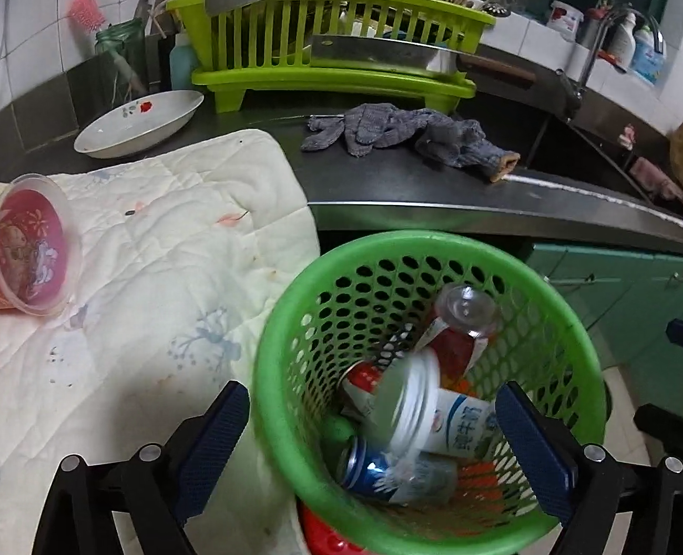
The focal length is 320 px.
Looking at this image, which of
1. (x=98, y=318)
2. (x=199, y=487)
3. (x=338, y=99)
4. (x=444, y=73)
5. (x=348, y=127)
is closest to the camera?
(x=199, y=487)

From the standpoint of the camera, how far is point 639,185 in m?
0.63

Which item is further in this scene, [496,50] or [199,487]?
[496,50]

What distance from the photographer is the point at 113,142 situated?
0.33 metres

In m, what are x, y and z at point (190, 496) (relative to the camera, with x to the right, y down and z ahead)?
(-0.041, 0.055, 0.063)

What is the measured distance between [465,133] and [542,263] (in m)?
0.20

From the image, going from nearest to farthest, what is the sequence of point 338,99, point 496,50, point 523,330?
1. point 523,330
2. point 338,99
3. point 496,50

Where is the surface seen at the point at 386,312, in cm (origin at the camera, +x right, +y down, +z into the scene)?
(4.8, 3.8, 34.3)

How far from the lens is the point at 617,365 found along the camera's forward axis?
879mm

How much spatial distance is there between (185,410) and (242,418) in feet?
0.18

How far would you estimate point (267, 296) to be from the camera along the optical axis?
238 millimetres

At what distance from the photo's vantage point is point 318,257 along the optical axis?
25.6 cm

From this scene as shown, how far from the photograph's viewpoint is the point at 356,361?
385mm

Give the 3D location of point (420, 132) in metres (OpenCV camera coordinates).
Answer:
(0.082, -0.158, 0.317)

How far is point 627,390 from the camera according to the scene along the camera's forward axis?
842 mm

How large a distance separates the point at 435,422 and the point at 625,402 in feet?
3.88

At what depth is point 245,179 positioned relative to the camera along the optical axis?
0.24 m

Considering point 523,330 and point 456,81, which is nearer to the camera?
point 523,330

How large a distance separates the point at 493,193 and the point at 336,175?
0.528 feet

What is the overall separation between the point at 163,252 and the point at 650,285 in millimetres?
802

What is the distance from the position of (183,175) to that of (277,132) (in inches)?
5.31

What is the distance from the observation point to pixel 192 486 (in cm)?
6.6
